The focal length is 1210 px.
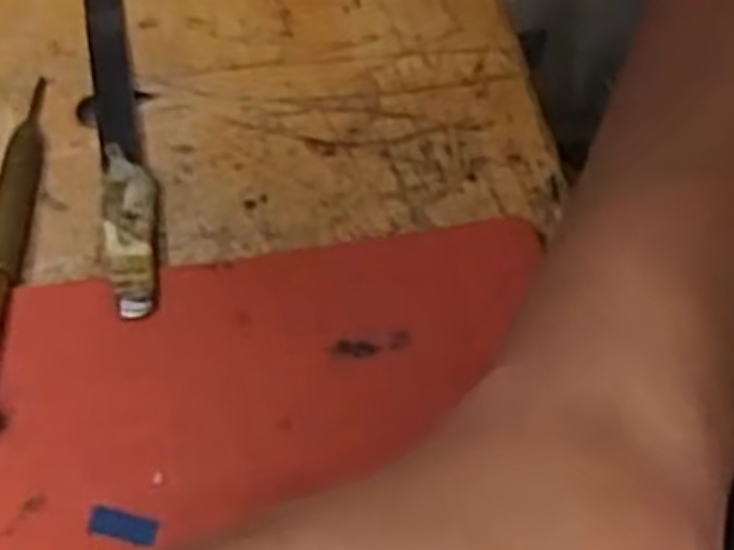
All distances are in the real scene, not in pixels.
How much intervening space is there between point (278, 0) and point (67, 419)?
0.14m

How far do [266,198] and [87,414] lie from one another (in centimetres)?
7.2

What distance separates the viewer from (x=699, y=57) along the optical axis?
26.5 cm

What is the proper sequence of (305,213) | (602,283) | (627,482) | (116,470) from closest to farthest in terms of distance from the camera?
(627,482), (602,283), (116,470), (305,213)

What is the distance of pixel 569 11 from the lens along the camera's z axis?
48.6cm

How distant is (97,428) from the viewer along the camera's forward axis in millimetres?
258

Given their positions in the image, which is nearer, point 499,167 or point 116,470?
point 116,470

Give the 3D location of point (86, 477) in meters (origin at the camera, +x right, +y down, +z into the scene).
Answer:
(-0.058, 0.041, 0.252)

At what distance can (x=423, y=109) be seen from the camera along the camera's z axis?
317 mm

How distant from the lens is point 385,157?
1.009ft

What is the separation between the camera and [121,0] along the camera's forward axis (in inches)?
13.42

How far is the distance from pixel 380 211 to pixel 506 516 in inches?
5.68

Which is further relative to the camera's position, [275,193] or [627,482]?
[275,193]

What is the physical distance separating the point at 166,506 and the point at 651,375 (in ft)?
0.35

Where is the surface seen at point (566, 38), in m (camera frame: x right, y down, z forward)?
(0.083, -0.098, 0.497)

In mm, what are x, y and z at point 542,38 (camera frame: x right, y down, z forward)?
(73, -98, 495)

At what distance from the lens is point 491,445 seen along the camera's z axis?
17.7 cm

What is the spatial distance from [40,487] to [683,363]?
132 mm

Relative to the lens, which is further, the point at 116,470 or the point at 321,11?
the point at 321,11

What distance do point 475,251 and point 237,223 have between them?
0.06m

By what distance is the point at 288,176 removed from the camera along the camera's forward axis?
0.30 m

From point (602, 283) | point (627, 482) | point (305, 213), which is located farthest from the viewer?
point (305, 213)

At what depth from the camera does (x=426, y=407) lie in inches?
10.36
